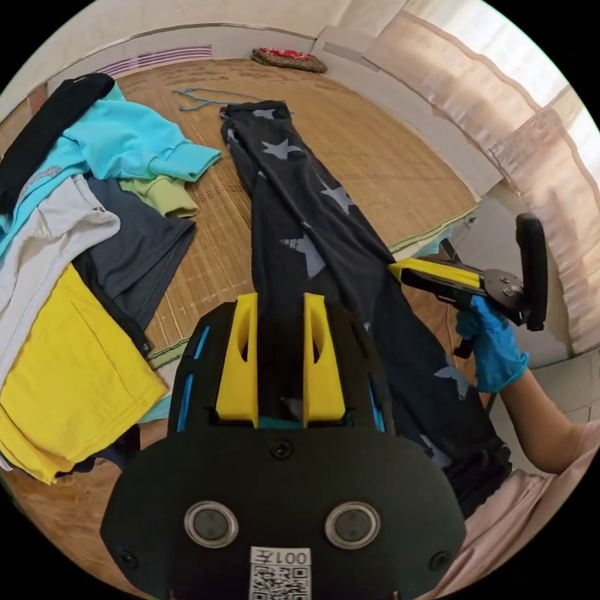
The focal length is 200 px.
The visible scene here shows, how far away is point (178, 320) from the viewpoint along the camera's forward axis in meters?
0.17

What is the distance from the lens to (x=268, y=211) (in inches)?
8.96

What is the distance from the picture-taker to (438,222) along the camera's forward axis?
42.3 centimetres

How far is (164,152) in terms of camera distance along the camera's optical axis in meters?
0.20

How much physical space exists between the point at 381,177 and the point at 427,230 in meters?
0.17

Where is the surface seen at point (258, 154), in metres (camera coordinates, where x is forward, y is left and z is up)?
(0.266, 0.065, 0.237)

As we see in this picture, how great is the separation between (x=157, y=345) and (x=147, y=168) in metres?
0.22

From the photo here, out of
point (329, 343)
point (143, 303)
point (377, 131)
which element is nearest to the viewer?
point (329, 343)

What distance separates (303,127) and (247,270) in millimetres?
455

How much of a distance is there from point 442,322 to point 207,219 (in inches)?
52.37

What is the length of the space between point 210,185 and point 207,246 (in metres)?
0.11

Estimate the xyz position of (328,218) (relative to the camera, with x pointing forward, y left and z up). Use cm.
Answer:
(24.3, -3.8, 10.5)

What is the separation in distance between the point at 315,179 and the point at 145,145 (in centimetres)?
29.1

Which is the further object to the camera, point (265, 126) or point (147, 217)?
point (265, 126)

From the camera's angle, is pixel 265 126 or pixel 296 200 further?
pixel 265 126

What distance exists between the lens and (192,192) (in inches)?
8.62

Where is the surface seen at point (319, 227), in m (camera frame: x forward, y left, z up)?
(0.235, -0.024, 0.089)

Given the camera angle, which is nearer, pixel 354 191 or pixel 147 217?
pixel 147 217

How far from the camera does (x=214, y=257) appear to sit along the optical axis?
0.654 feet

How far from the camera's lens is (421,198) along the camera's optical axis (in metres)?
0.44

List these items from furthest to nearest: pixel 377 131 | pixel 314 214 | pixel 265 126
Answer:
pixel 377 131, pixel 265 126, pixel 314 214

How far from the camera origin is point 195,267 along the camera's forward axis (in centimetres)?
18.9

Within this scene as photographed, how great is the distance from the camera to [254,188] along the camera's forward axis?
23.9cm
